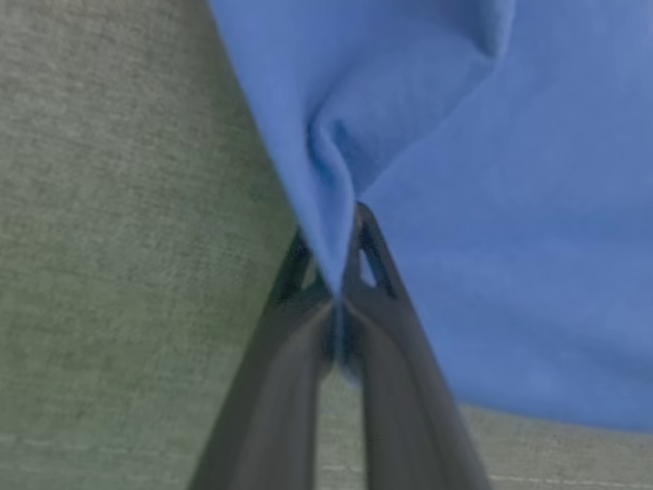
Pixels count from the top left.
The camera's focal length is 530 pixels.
[INFO] farther from lens, the spot at (x=56, y=460) or the spot at (x=589, y=28): the spot at (x=589, y=28)
[INFO] measured depth of the blue shoulder fabric at (x=384, y=135): 10 cm
[INFO] the spot at (x=165, y=100) / the blue shoulder fabric at (x=384, y=135) distance: 4 cm
[INFO] the spot at (x=165, y=100) distance to camera: 9 cm
[INFO] line length the spot at (x=361, y=34) to the spot at (x=140, y=140): 5 cm
[INFO] camera depth of the spot at (x=140, y=140): 9 cm
